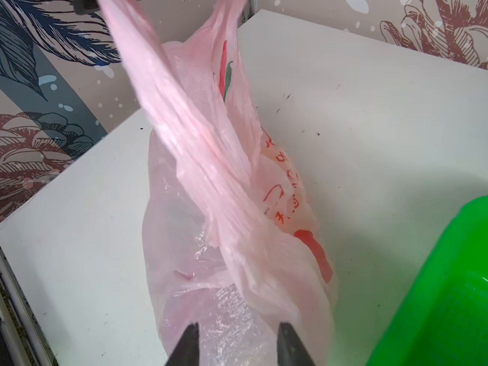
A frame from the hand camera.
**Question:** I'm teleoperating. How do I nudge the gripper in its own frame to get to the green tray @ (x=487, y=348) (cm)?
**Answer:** Right 23.6 centimeters, down 14.2 centimeters, forward 9.1 centimeters

